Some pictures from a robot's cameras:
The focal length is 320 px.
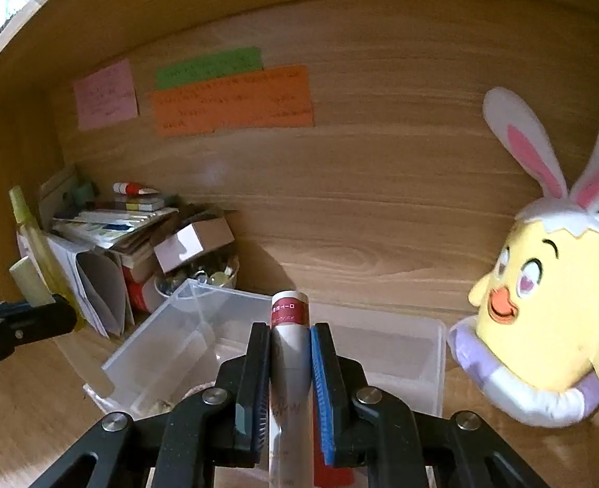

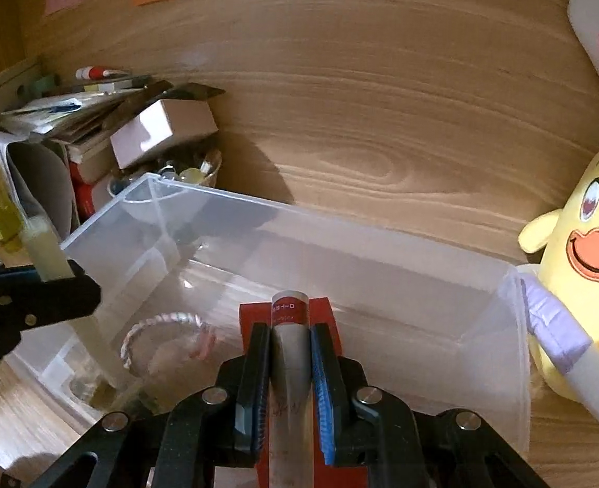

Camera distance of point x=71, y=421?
Around 14.5 cm.
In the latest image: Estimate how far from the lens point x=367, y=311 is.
Around 22.3 cm.
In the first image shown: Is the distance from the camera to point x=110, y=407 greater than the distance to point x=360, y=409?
Yes.
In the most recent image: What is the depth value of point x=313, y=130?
Around 26.7 cm.
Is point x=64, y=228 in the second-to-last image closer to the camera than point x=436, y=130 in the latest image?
No.
